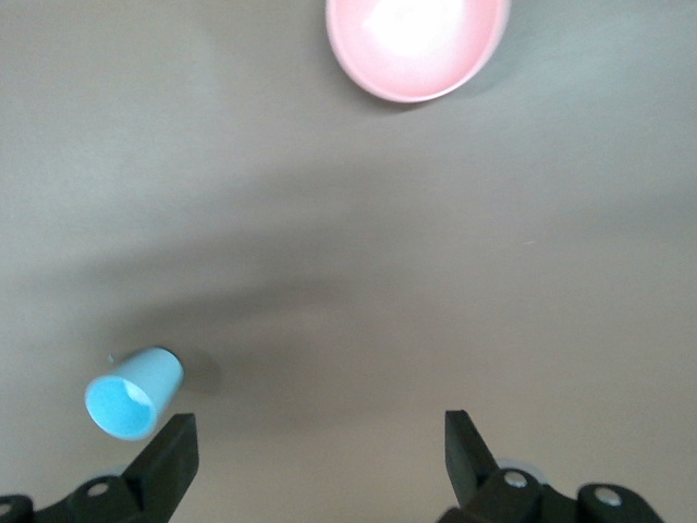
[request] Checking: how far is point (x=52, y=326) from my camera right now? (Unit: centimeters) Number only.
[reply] 52.0
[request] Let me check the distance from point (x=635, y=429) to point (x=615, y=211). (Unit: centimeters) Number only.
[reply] 25.4
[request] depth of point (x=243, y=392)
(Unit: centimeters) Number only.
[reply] 51.7
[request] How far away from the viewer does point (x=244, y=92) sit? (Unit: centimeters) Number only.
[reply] 40.6
